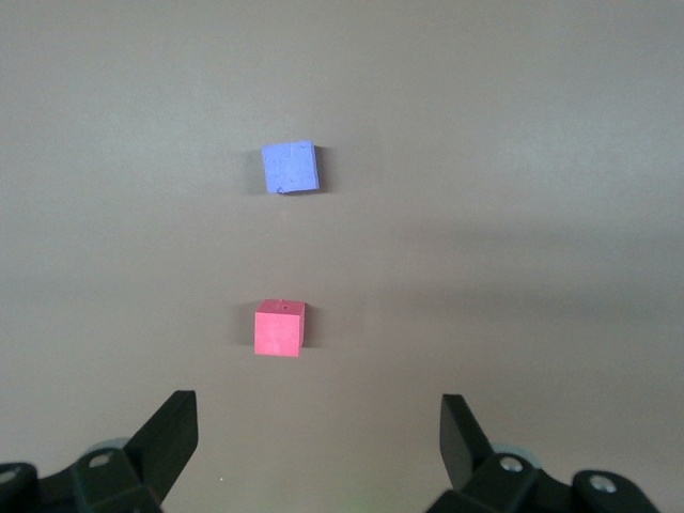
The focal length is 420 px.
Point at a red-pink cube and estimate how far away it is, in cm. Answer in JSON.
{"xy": [279, 320], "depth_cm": 54.7}
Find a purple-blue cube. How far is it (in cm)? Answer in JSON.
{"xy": [289, 160], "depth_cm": 50.9}
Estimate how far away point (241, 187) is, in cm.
57.2
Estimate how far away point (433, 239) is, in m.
0.583
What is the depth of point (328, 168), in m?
0.566
